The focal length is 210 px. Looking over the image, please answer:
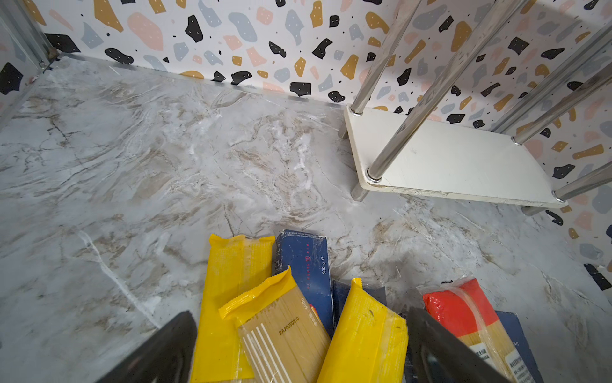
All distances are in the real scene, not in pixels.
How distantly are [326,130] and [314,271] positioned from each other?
31.5 centimetres

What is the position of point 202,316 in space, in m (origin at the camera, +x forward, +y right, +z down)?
(0.245, -0.114, 0.125)

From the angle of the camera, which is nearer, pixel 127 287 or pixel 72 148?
pixel 127 287

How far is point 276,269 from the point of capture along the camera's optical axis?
0.298m

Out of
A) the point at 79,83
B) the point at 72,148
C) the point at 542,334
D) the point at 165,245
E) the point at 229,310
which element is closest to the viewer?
the point at 229,310

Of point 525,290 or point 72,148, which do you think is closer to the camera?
point 72,148

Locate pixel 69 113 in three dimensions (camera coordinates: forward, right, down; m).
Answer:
(0.359, -0.389, -0.135)

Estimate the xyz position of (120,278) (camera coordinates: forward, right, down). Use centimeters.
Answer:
(26.4, -22.4, 9.0)

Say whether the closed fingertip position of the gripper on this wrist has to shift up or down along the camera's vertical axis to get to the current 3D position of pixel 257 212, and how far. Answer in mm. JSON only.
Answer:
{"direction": "up", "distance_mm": 31}

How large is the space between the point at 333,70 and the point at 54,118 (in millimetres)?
534

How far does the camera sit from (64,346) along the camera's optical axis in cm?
22.3

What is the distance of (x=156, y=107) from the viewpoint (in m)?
0.409

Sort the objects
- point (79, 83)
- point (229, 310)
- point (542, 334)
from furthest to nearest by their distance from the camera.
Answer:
point (79, 83) → point (542, 334) → point (229, 310)

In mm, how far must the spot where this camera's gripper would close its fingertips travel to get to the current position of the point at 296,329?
168

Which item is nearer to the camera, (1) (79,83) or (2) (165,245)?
(2) (165,245)

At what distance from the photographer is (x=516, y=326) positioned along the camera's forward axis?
279 millimetres

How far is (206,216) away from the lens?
1.075ft

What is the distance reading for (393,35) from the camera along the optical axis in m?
0.335

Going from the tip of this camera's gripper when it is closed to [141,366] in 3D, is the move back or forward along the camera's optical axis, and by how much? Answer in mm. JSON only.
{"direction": "back", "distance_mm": 31}

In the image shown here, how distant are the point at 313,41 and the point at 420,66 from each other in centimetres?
27.5

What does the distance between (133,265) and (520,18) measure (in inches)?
33.04

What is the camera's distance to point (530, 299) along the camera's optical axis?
0.395 m

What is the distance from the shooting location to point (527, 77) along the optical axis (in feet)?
1.872

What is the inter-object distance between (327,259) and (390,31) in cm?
34.6

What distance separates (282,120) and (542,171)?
0.616m

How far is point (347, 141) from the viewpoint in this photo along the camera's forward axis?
49.0cm

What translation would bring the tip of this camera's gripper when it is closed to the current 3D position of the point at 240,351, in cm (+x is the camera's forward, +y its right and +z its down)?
(14.0, -6.8, 10.5)
